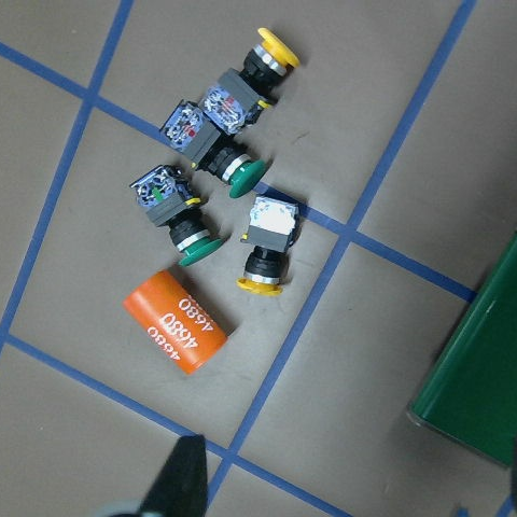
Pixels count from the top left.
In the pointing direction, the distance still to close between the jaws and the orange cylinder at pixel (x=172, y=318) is 23.6 centimeters.
